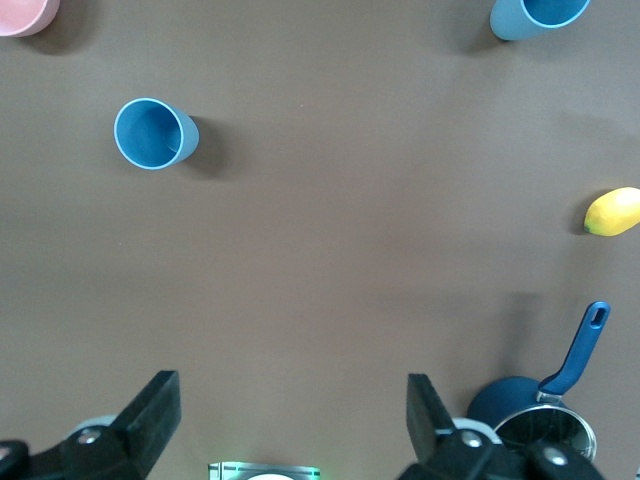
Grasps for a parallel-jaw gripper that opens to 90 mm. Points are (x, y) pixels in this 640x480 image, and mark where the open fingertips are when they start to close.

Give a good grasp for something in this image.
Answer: [[154, 95], [160, 173]]

